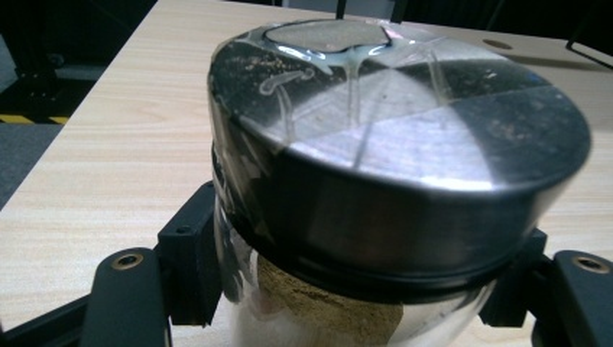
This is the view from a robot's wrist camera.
Could you estimate how far the steel-lidded jar at pixel (391, 188) is from the camera? Tell me briefly.
Answer: About 1.8 in from the camera.
For this image, is the camera closer to point (99, 93) or not, when compared with point (143, 171)?
Answer: No.
Has point (243, 252) got more than 4 in of space between it and the camera?
Answer: No.
How far away from the viewer does point (363, 201) sit? Tell me briefly.
Answer: Its depth is about 1.8 in.
Is point (262, 326) further away from the camera than point (48, 130)?
Answer: No.
